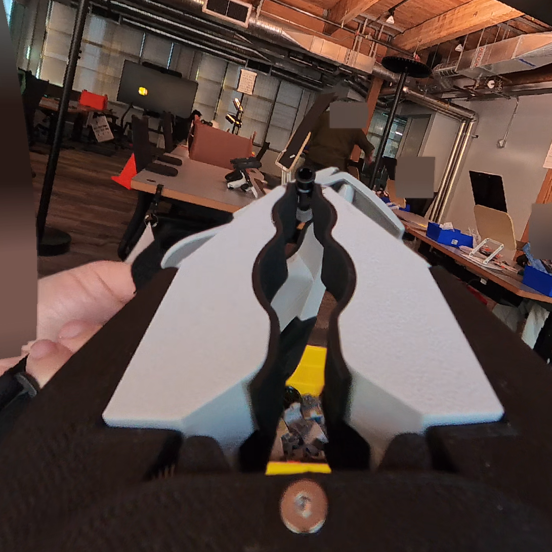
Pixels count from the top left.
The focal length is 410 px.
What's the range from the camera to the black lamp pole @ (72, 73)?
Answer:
2.357 meters
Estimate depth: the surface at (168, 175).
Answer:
1.816 meters
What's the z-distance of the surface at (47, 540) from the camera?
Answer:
0.055 meters
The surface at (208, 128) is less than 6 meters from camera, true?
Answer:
yes
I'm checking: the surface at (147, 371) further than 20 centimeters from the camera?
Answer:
no
